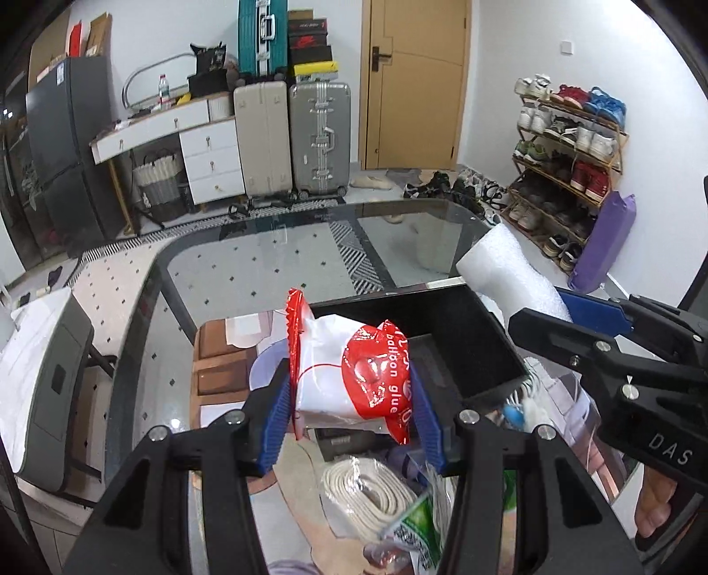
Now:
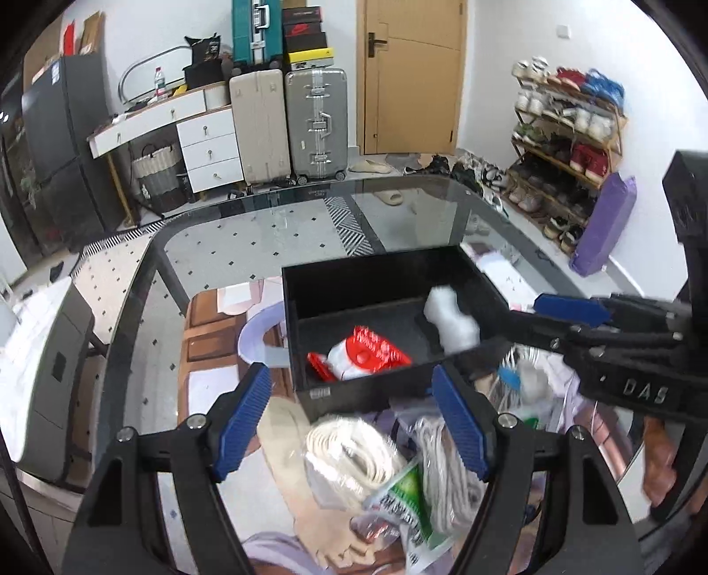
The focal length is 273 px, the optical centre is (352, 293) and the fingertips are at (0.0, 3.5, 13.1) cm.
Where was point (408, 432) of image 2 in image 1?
[419, 468]
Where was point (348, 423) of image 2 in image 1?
[363, 462]
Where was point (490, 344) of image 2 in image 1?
[500, 388]
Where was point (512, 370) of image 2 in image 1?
[516, 408]
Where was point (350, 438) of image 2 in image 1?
[365, 475]
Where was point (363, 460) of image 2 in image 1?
[377, 495]
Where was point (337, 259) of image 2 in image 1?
[348, 298]
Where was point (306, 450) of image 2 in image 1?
[323, 486]
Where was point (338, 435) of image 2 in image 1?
[354, 473]
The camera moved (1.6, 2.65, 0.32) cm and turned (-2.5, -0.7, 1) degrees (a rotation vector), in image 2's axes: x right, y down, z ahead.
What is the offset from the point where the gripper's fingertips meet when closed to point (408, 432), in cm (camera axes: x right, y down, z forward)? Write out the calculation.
Same point in image 1: (419, 468)
Lens distortion: too large to triangulate
Estimated depth ≈ 17.8 cm
Right of the camera ≈ 4.1 cm
Down from the camera ≈ 10.2 cm
Offset = (right, down, depth) - fingertips = (4.1, 10.2, 17.8) - (0.0, 3.5, 13.1) = (4.1, 6.7, 4.7) cm
Would the fingertips close on that exact spot? no
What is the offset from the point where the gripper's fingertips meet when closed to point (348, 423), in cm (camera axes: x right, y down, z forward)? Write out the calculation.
Same point in image 1: (363, 462)
Lens distortion: too large to triangulate
Estimated depth ≈ 18.8 cm
Right of the camera ≈ -0.3 cm
Down from the camera ≈ 9.7 cm
Offset = (right, down, depth) - fingertips = (-0.3, 9.7, 18.8) - (0.0, 3.5, 13.1) = (-0.3, 6.2, 5.7) cm
Would the fingertips close on that exact spot? no
